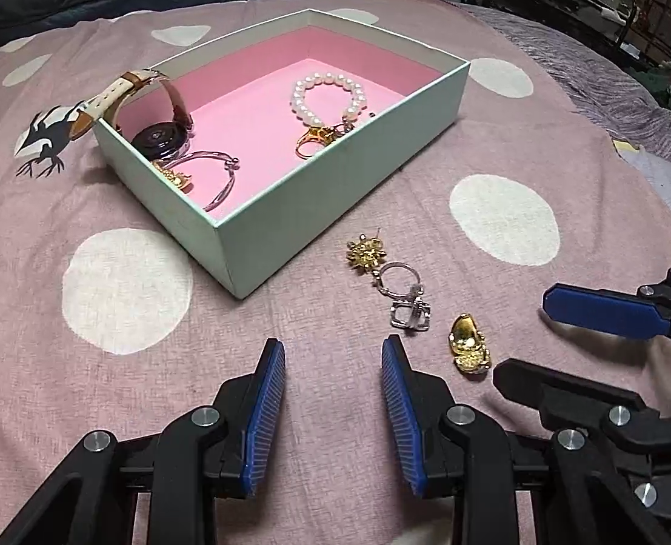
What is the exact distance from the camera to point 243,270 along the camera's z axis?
0.472 ft

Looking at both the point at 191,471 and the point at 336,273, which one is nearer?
the point at 191,471

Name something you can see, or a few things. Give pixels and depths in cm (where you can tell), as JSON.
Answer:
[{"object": "gold flower brooch", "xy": [363, 252], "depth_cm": 16.9}, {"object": "pale green box", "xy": [334, 201], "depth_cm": 17.1}, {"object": "watch", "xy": [158, 134], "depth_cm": 20.6}, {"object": "pearl bracelet", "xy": [329, 100]}]

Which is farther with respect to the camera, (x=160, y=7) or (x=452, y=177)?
(x=160, y=7)

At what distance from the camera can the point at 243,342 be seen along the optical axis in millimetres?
144

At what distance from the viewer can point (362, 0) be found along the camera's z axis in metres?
0.414

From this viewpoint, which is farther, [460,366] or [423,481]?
[460,366]

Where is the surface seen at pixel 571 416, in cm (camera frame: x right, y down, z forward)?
(7.0, 4.4, 8.8)

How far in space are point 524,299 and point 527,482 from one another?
0.115 metres

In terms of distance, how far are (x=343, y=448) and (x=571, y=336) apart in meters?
0.117

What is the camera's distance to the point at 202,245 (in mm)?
139

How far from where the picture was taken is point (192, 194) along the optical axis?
0.190 m

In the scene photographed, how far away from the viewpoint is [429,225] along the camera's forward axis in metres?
0.185

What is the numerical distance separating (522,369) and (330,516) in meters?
0.081

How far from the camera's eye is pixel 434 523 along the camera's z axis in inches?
4.21

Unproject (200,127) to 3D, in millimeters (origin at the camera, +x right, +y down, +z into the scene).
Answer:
(-91, -97, 226)

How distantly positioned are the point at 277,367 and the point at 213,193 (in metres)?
0.117

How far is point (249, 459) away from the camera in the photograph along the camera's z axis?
0.236 feet
